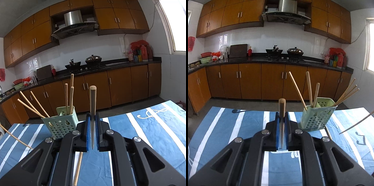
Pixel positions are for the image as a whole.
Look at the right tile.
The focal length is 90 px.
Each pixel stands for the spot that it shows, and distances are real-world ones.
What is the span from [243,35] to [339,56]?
2.121m

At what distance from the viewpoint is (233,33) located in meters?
1.409

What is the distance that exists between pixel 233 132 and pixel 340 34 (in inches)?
88.33

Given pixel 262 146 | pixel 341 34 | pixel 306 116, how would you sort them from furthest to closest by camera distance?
1. pixel 341 34
2. pixel 306 116
3. pixel 262 146

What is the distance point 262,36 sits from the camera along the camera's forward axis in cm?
153.4

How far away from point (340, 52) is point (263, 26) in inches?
70.36

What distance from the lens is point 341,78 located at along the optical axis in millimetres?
1476

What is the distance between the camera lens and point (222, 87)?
137.7cm

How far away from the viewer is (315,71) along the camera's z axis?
4.585 feet

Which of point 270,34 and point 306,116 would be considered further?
point 270,34

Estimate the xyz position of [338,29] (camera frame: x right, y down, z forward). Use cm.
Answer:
(121.2, -135.3, 118.0)

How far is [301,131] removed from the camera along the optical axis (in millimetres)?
76

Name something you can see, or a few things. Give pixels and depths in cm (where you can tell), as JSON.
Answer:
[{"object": "pale green perforated holder", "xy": [316, 116], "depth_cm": 30.5}, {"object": "striped blue worktop", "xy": [225, 128], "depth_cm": 30.6}, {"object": "thin chopstick", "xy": [364, 118]}]

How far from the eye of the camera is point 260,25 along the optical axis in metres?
1.313

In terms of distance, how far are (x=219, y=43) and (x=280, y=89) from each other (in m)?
1.822

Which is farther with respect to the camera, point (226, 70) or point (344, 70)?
point (344, 70)

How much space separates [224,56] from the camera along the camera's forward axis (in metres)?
1.535

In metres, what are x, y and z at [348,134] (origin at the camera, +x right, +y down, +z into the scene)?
(0.344, 0.212, 0.315)
